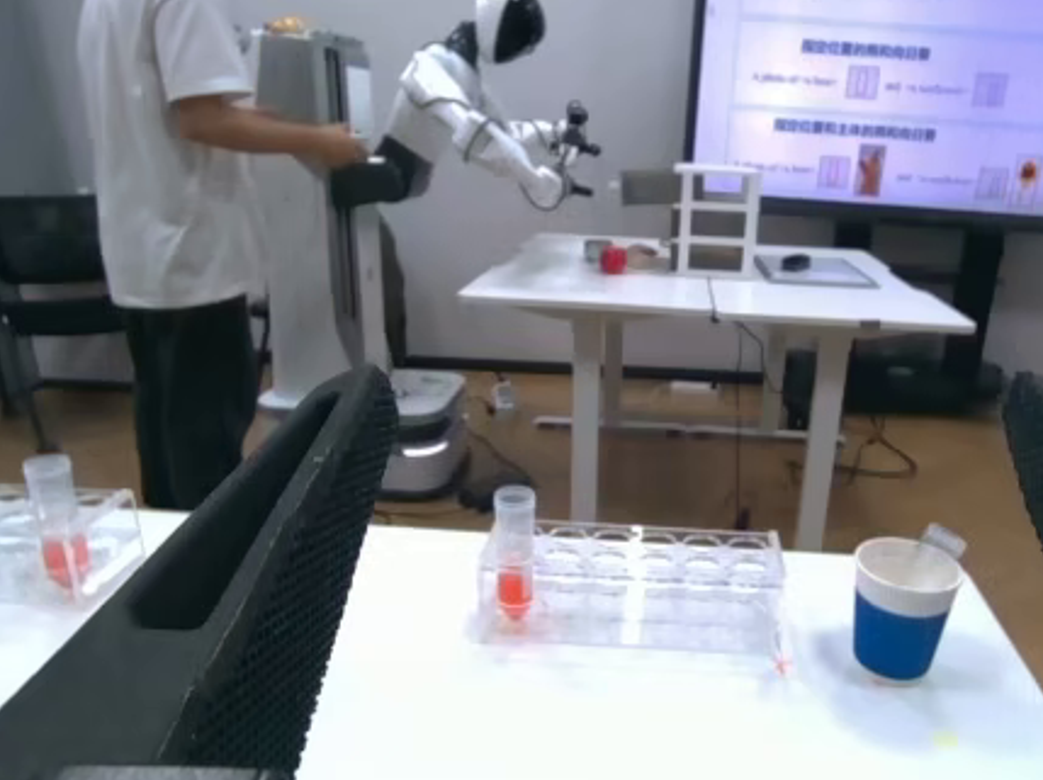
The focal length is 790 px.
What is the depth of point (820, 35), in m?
2.865
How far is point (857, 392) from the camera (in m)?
3.296
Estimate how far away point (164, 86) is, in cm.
148.6
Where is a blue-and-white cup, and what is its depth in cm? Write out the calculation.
Pixel: (908, 569)
Edge pixels: (906, 681), (911, 541)
Size in pixels = √((911 - 906)² + (681 - 541)²) = 140 px
Real size ≈ 10.5 cm
Depth = focal length × real size / size in pixels = 790 × 10.5 / 140 = 59.2 cm
